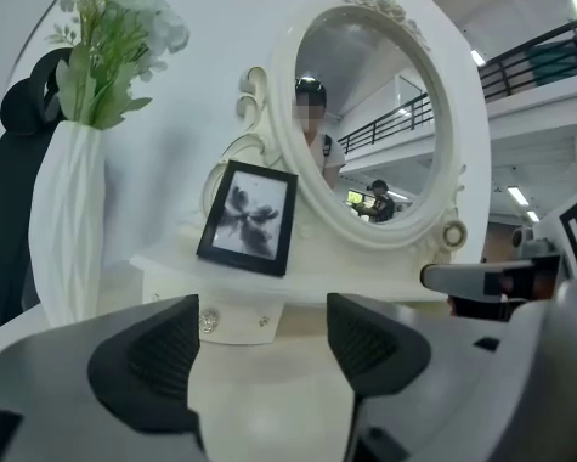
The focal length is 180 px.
depth of pixel (x=191, y=345)
[centimeters] Tell me briefly.

The camera sees pixel (x=191, y=345) at a depth of 7.6 centimeters.

Find the raised shelf. Give the pixel, then the depth in centimeters.

(x=279, y=283), 21.5 centimeters

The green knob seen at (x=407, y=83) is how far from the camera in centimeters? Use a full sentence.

I can't answer that: there isn't a green knob in the photo.

Does this frame include the round knob? Write 1 for yes and 0 for no.

1

